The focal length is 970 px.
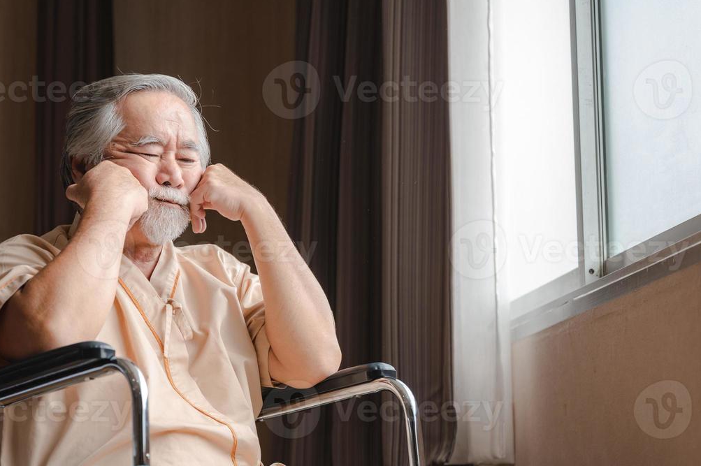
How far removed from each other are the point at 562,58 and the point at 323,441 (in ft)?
3.88

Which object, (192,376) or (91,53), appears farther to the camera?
(91,53)

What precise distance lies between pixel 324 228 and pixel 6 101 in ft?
4.46

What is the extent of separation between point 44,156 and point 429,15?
1369 mm

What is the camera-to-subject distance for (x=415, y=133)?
242cm

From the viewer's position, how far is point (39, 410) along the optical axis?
1412 millimetres

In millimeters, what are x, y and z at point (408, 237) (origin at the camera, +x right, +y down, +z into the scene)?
(142, 12, 2382)

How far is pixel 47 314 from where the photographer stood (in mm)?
1353

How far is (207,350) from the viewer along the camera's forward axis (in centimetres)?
162

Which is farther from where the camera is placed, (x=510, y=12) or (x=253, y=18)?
(x=253, y=18)

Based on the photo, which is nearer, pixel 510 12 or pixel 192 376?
pixel 192 376

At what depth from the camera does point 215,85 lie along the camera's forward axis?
11.6 feet

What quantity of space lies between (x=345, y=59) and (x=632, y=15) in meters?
0.94

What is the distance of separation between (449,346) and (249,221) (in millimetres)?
729

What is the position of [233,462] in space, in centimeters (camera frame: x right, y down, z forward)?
(-18, 36, 150)

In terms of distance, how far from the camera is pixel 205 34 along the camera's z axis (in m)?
3.57

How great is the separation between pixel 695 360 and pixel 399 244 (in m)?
1.03

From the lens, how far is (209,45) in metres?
3.57

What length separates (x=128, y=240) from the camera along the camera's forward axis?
5.64 feet

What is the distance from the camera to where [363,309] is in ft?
8.43

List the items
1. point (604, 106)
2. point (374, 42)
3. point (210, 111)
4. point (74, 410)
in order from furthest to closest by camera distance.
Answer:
point (210, 111), point (374, 42), point (604, 106), point (74, 410)

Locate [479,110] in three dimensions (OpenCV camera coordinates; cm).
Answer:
(30, -28, 228)

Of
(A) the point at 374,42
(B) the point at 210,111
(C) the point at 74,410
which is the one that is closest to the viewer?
(C) the point at 74,410
